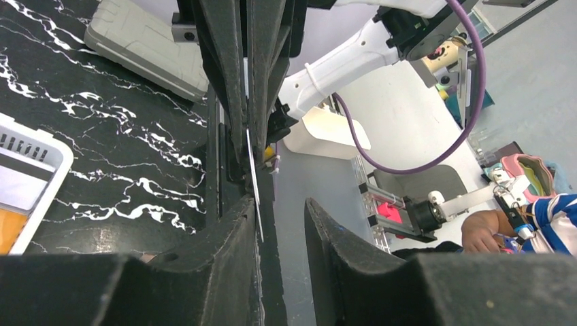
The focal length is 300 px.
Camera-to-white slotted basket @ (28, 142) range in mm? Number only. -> 310
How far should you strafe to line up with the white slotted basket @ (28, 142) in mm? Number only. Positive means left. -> 269
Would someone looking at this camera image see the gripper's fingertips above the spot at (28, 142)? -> no
